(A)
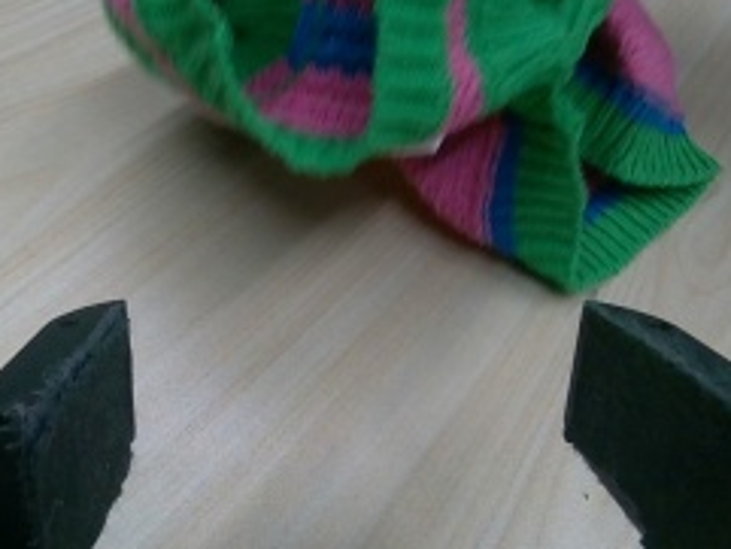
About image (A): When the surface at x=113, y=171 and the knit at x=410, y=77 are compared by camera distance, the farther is the surface at x=113, y=171.
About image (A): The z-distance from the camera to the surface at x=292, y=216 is 19.3 cm.
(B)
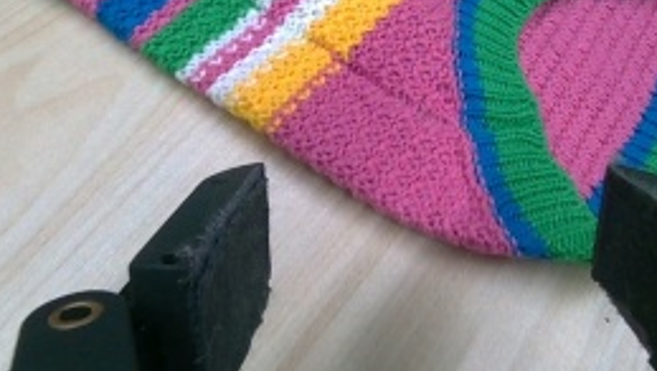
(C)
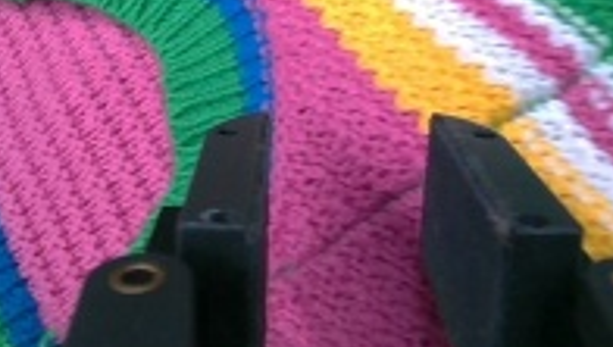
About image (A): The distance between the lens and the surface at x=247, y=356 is 16.0 cm.
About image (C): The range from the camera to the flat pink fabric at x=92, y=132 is 14.0 cm.
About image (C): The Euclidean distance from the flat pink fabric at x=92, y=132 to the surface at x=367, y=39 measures 6.0 cm.
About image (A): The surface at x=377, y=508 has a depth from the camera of 14.3 cm.
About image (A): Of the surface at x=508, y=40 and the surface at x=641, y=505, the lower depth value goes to the surface at x=641, y=505.
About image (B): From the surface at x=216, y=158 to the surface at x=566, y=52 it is 11.2 cm.
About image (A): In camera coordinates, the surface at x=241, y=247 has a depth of 18.2 cm.
